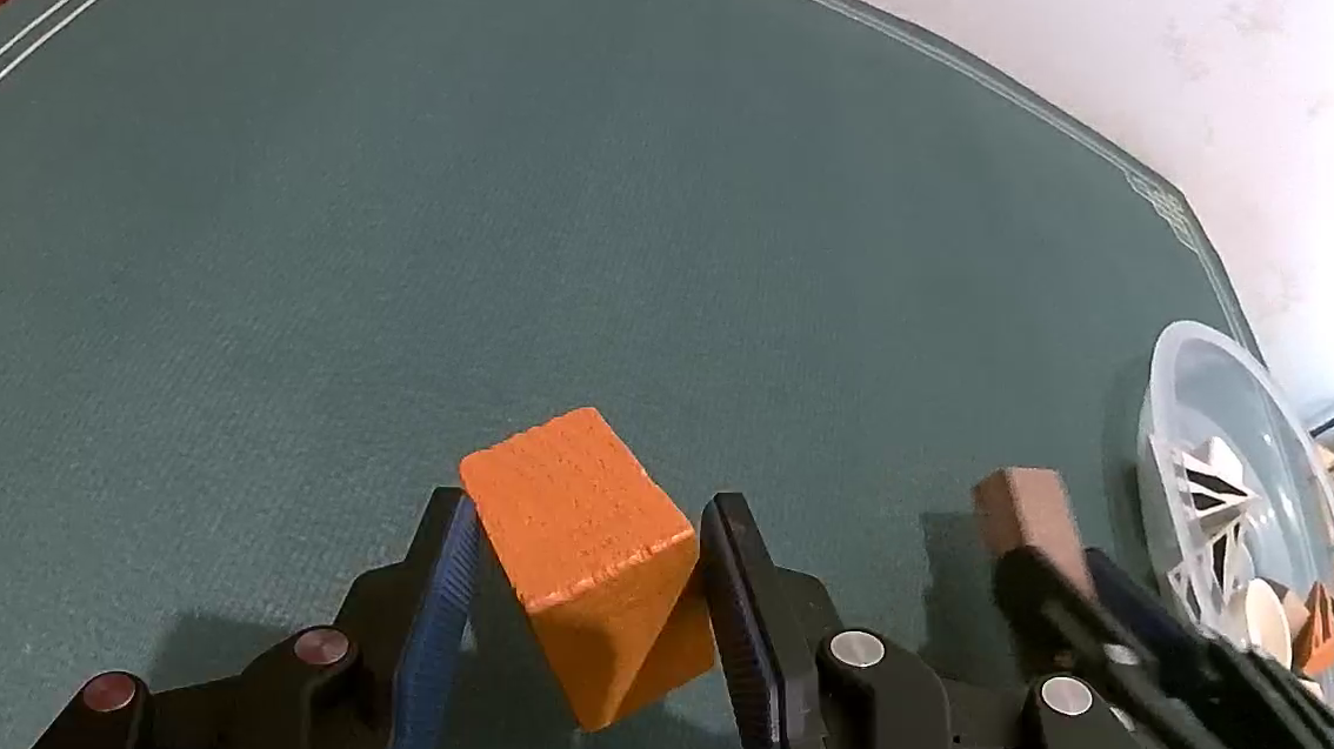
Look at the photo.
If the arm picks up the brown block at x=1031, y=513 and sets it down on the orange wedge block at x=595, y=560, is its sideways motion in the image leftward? yes
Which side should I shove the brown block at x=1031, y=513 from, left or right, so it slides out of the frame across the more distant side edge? right
